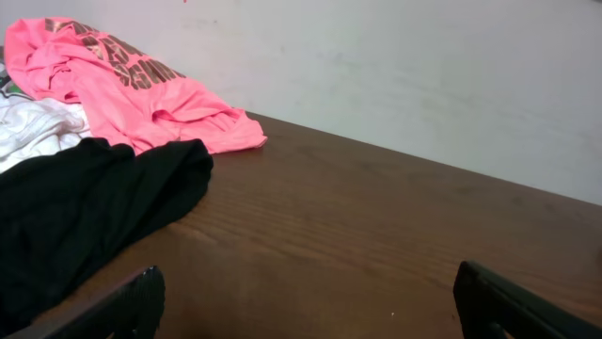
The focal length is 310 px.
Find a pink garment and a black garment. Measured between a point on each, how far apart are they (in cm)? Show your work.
Pink garment: pixel (151, 107), depth ≈ 43.3 cm
Black garment: pixel (90, 197), depth ≈ 25.5 cm
Difference in the image plane ≈ 11.7 cm
Depth difference = 43.3 - 25.5 = 17.8 cm
Straight-line distance = sqrt(difference in the image plane^2 + depth difference^2) = sqrt(11.7^2 + 17.8^2) = 21.3 cm
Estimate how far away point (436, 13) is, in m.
0.518
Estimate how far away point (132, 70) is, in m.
0.506
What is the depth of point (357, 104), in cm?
59.9
